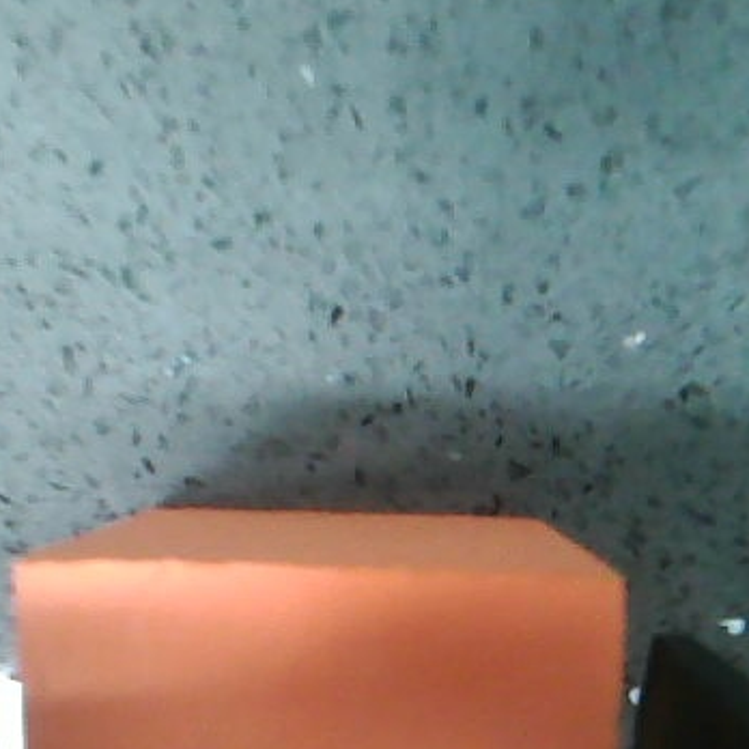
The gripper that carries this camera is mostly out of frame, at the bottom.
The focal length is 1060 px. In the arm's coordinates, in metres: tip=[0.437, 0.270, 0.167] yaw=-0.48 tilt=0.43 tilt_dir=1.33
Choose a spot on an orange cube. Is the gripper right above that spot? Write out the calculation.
Orange cube: pixel (323, 735)
Going straight down, the gripper lands at: (340, 726)
Error right in the image ≈ 0.000 m
Error up in the image ≈ 0.004 m
Image right, in the arm's axes = (cos(yaw), sin(yaw)) = (cos(-0.48), sin(-0.48)) = (0.887, -0.462)
Image up, in the arm's axes = (-sin(yaw), cos(yaw)) = (0.462, 0.887)
Move = error right × image right + error up × image up = 0.000 × (0.887, -0.462) + 0.004 × (0.462, 0.887) = (0.002, 0.004) m
Goal = tip + move = (0.437, 0.270) + (0.002, 0.004) = (0.439, 0.274) m
Distance to move = √(0.002² + 0.004²) = 0.004 m
Lined up (within 0.02 m)? 0.004 < 0.02, so yes
